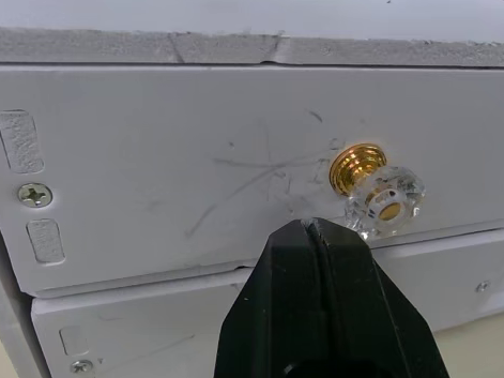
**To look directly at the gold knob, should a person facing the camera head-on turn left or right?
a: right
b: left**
b

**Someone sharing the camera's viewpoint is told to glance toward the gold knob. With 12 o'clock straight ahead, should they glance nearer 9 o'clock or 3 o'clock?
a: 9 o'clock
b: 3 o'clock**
b

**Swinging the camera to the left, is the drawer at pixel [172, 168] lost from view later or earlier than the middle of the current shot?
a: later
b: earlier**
a

